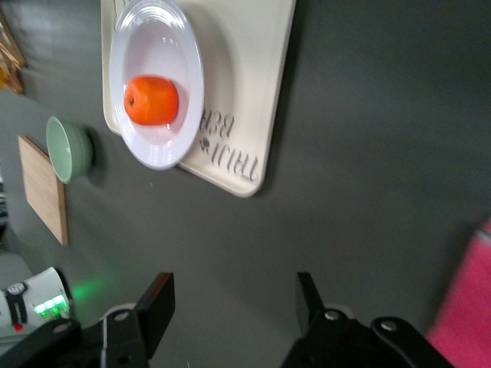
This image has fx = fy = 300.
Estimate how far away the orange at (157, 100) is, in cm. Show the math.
Physical size ≈ 6.8 cm
Opposite edges: (124, 100), (178, 100)
Size in the image = 178 - 124 = 54 px
Depth = focal length * physical size / size in the image = 300 * 6.8 / 54 = 37.8 cm
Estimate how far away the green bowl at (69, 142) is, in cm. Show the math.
Physical size ≈ 11.6 cm
Opposite edges: (62, 120), (76, 176)
Size in the image = sqrt((76 - 62)^2 + (176 - 120)^2) = 58 px
Depth = focal length * physical size / size in the image = 300 * 11.6 / 58 = 60.0 cm
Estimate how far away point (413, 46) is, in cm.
22.4
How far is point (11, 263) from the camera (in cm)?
137.5
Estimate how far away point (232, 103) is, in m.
0.350
